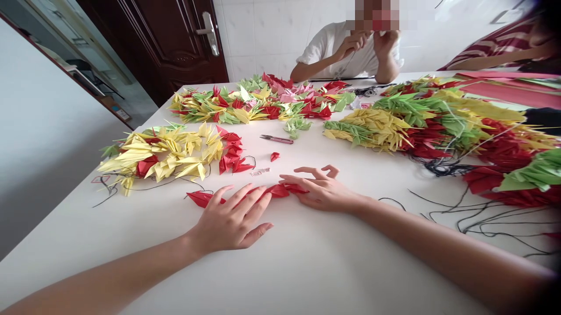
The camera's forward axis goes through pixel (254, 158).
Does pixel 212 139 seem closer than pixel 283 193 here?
No

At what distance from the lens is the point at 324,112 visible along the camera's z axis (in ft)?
1.574

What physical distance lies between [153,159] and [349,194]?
1.529 ft

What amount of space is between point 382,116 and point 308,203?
32.8 cm

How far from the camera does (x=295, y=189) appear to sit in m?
0.293

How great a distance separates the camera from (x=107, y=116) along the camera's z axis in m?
0.910

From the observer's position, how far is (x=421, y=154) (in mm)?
344

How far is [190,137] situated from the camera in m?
0.405

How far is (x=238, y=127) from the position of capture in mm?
481

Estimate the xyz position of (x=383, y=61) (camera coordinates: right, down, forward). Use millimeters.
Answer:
(555, -552, 594)

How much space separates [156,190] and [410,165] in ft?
2.007

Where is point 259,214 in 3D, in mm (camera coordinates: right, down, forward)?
(7, 113, 209)

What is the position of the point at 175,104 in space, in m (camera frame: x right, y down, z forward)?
(-0.329, -0.295, 0.574)

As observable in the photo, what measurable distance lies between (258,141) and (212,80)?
4.925 feet

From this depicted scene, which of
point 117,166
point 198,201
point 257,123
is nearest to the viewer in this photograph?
point 198,201

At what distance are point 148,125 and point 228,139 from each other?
39.6cm

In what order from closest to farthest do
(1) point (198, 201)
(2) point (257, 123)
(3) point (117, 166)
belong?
(1) point (198, 201) < (3) point (117, 166) < (2) point (257, 123)

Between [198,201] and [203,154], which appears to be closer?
[198,201]

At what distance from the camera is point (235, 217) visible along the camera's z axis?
7.87 inches

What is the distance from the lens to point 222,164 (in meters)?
0.332

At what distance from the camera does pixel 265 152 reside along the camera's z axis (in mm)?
388

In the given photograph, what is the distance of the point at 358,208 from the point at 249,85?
32.52 inches

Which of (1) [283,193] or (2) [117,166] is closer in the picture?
(1) [283,193]
